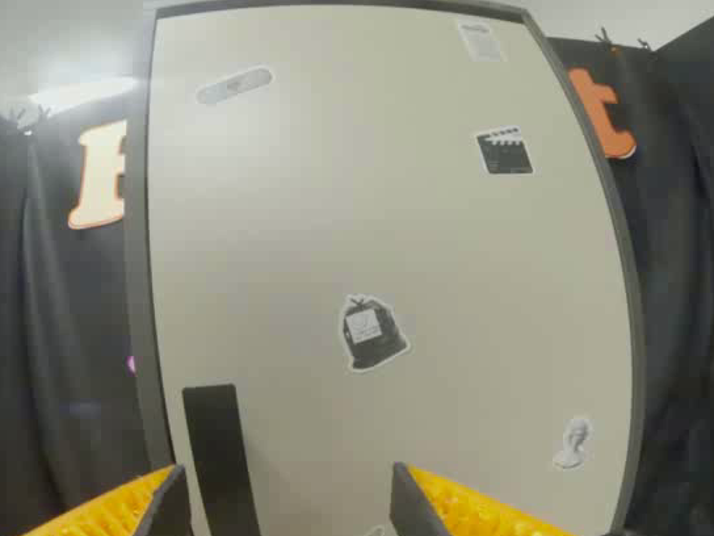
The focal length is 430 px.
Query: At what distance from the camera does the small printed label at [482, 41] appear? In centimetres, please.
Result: approx. 29.4 cm
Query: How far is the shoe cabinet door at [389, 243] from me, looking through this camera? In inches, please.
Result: approx. 9.5 in
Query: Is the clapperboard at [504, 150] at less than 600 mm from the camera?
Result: yes
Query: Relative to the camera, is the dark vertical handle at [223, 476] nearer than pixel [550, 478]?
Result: yes
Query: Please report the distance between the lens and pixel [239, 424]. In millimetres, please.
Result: approx. 205 mm
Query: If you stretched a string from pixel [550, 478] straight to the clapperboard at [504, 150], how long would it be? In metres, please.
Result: approx. 0.247 m
